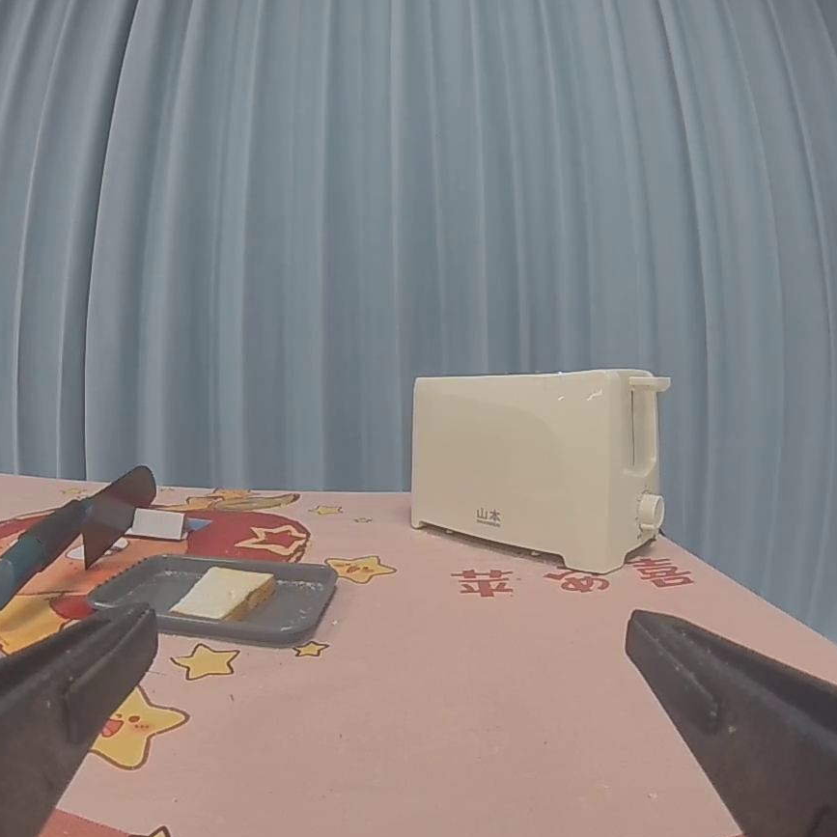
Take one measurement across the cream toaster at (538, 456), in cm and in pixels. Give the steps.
Real size ≈ 14.7 cm
Opposite edges: (535, 550), (542, 373)
Size in pixels = √((542 - 535)² + (550 - 373)²) = 177 px
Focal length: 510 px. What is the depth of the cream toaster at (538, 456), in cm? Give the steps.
Depth = focal length × real size / size in pixels = 510 × 14.7 / 177 = 42.4 cm
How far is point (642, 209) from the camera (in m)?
1.176
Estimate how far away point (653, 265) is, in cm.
117.7
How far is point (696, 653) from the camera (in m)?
0.078
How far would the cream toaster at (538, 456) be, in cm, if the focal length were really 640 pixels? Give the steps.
Depth = focal length × real size / size in pixels = 640 × 14.7 / 177 = 53.2 cm
